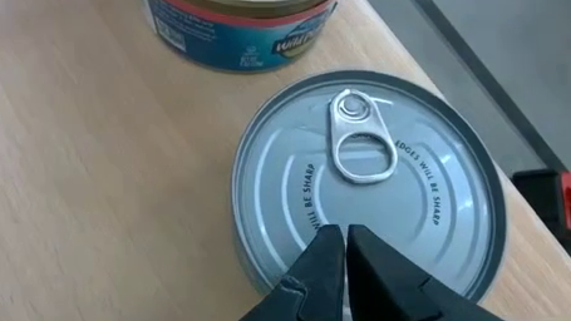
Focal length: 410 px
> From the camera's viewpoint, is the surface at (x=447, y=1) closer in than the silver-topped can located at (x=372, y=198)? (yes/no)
no
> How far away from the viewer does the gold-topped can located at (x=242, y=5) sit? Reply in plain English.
Measured from the camera, the gold-topped can located at (x=242, y=5) is 5.1 inches away.
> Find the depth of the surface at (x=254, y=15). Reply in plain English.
The surface at (x=254, y=15) sits 5.2 inches from the camera.
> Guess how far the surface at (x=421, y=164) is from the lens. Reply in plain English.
The distance from the camera to the surface at (x=421, y=164) is 5.3 inches.
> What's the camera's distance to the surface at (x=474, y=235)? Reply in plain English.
The estimated depth of the surface at (x=474, y=235) from the camera is 5.0 inches.
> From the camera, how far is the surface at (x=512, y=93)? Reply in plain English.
The surface at (x=512, y=93) sits 59.3 inches from the camera.
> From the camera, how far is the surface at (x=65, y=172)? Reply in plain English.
The image puts the surface at (x=65, y=172) at a depth of 5.6 inches.
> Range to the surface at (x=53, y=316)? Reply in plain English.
From the viewpoint of this photo, the surface at (x=53, y=316) is 4.9 inches away.
